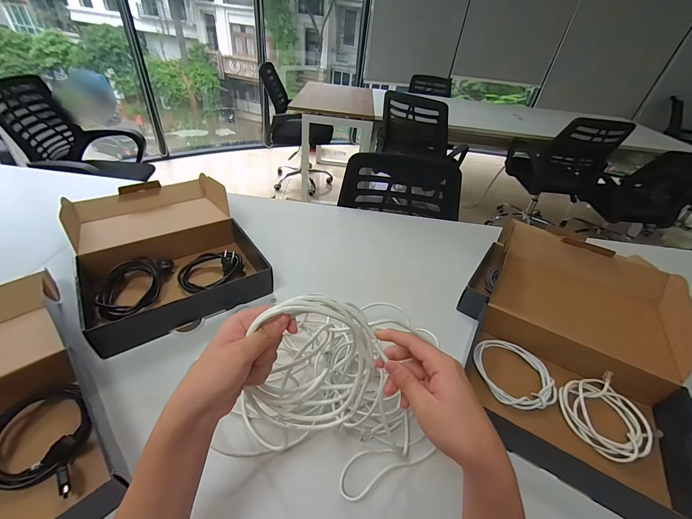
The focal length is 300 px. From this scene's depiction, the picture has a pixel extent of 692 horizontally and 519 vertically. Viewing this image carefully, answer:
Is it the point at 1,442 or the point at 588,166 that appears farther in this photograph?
the point at 588,166

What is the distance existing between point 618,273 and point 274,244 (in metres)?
0.871

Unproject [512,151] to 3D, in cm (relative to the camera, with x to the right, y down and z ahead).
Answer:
(124.8, -80.9, 230.2)

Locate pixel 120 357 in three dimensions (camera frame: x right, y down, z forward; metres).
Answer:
(-0.411, 0.179, 0.549)

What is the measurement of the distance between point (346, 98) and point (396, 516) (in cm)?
246.3

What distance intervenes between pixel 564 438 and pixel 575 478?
0.071m

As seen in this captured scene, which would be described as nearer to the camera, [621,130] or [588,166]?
[621,130]

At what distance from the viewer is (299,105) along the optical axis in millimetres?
2079

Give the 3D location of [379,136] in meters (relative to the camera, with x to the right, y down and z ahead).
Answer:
(0.225, -0.821, 2.039)

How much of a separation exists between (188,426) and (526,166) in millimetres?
2570

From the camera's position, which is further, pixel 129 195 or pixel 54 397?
pixel 129 195

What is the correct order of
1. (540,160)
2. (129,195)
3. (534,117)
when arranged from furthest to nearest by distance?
1. (534,117)
2. (540,160)
3. (129,195)

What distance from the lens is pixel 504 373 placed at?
1.966ft

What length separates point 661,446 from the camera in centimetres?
51.6

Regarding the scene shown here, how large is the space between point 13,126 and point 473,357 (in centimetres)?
210.1

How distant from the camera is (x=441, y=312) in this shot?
2.419 feet

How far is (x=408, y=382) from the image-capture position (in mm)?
302

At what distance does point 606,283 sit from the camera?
70.4 centimetres

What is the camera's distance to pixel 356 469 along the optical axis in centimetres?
45.3

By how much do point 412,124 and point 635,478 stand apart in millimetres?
1769

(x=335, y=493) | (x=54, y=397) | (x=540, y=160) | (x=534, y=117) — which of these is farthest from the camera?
(x=534, y=117)

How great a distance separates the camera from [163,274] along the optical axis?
0.713 m

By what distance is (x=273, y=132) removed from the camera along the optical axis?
2399 mm
